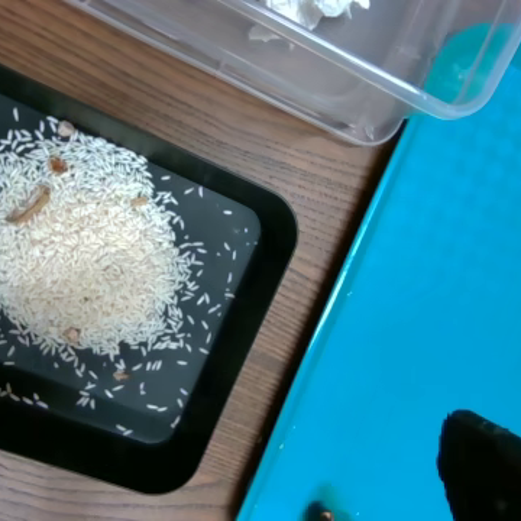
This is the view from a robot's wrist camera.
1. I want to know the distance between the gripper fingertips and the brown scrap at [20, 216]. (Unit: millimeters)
217 mm
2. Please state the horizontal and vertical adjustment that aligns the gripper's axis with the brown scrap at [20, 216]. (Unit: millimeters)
113 mm to the left and 24 mm down
